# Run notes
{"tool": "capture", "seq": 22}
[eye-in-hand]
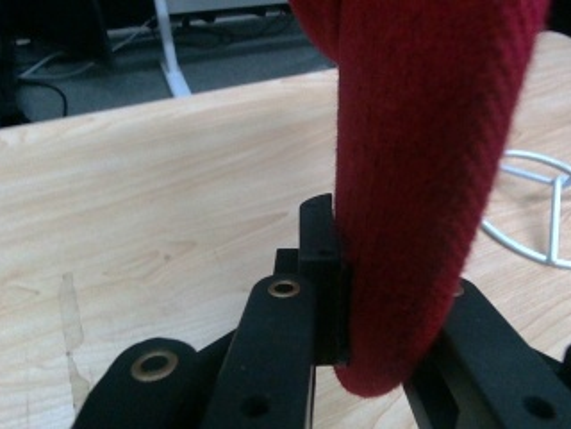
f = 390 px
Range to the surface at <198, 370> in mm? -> 60
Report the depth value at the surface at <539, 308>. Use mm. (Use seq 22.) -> 247
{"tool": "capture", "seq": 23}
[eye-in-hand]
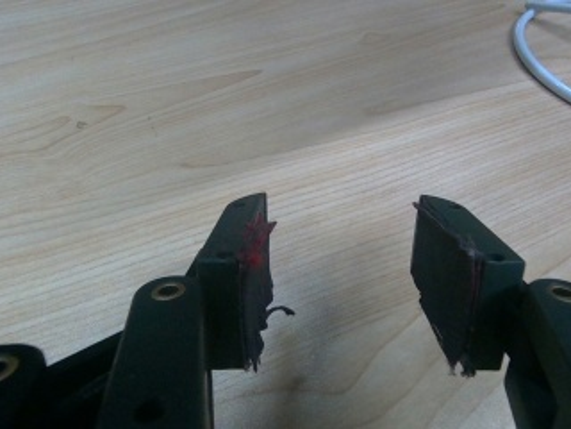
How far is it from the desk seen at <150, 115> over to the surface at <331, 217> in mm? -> 103
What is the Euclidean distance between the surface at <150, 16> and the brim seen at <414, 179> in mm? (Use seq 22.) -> 2080
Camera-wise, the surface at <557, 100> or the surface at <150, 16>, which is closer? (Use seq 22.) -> surface at <557, 100>
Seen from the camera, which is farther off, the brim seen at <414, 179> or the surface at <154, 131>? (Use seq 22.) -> surface at <154, 131>
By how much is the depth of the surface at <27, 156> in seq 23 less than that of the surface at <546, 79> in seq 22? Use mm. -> 299
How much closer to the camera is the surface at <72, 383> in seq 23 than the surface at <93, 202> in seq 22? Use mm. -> 236
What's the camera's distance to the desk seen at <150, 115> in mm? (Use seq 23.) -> 190
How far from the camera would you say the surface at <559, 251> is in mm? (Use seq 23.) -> 140
